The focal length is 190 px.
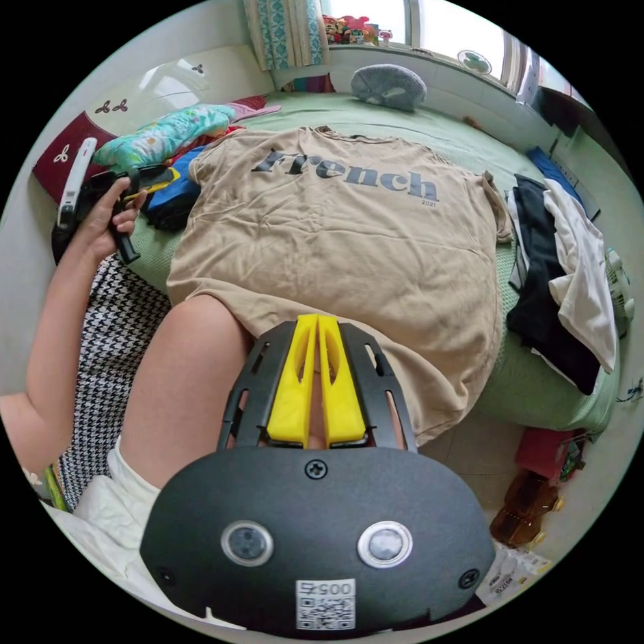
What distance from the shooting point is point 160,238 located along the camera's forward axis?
12.72 inches

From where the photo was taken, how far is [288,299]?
0.25 meters

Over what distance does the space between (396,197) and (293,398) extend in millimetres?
362

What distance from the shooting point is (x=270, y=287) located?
0.26 meters

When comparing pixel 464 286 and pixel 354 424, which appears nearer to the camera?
pixel 354 424

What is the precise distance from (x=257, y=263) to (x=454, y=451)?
0.91 meters

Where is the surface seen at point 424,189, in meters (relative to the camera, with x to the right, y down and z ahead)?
(0.199, -0.258, 0.288)

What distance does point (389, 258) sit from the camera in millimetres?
242

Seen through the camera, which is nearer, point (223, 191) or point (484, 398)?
point (484, 398)

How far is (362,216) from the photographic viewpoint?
0.27m

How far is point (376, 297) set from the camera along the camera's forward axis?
233 mm

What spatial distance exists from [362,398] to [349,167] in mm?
433

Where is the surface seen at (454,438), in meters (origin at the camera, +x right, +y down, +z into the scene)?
(0.524, 0.457, 0.555)

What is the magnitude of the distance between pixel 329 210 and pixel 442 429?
0.37m

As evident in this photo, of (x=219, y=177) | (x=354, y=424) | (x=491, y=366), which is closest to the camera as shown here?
(x=354, y=424)

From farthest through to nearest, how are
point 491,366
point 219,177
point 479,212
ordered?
point 219,177
point 479,212
point 491,366

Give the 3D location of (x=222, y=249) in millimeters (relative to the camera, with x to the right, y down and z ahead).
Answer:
(-172, -125, 291)

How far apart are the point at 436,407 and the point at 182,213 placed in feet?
1.83

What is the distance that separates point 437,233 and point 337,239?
0.16m

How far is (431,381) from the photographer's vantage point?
20.2 cm

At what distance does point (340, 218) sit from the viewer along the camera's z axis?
275mm

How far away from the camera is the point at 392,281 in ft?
0.77

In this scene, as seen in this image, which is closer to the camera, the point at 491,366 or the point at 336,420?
the point at 336,420
